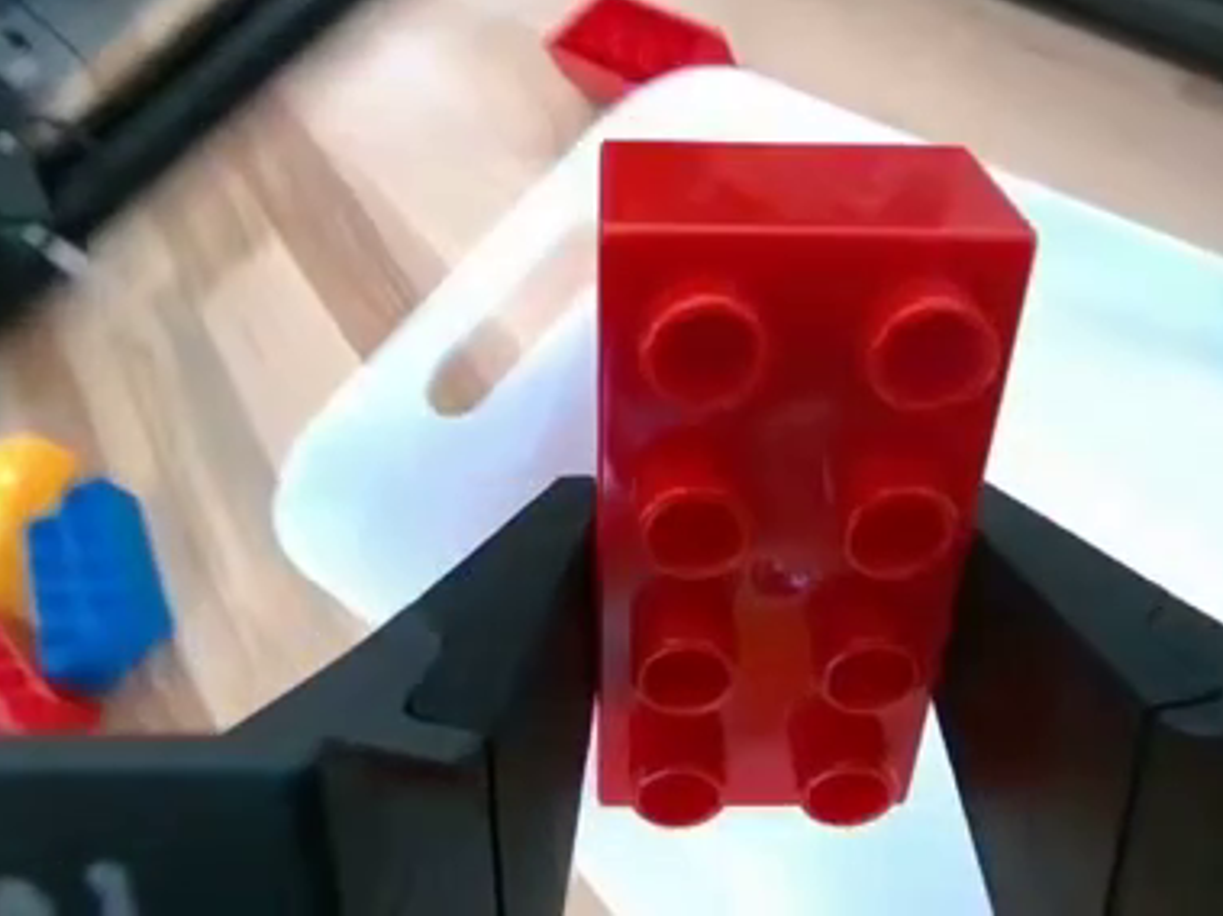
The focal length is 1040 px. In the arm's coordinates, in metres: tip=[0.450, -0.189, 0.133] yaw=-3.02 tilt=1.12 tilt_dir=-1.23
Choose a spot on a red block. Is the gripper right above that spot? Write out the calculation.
Red block: at (808, 401)
Where the gripper would land: (987, 852)
Gap right in the picture ~ 0.015 m (measured in the arm's xy plane; from this camera angle, the point appears left of the landing spot)
Gap up in the picture ~ -0.009 m (measured in the arm's xy plane; from this camera angle, the point appears above the landing spot)
Picture right, in the arm's axes = (cos(yaw), sin(yaw)) = (cos(-3.02), sin(-3.02)) = (-0.993, -0.121)
Picture up, in the arm's axes = (-sin(yaw), cos(yaw)) = (0.121, -0.993)
Move = gap right * picture right + gap up * picture up = 0.015 * (-0.993, -0.121) + (-0.009) * (0.121, -0.993) = (-0.016, 0.007) m
Target = tip + move = (0.450, -0.189) + (-0.016, 0.007) = (0.434, -0.182) m
Length of the move = sqrt((-0.016)**2 + 0.007**2) = 0.017 m
Lined up (within 0.02 m)? 0.017 < 0.02, so yes
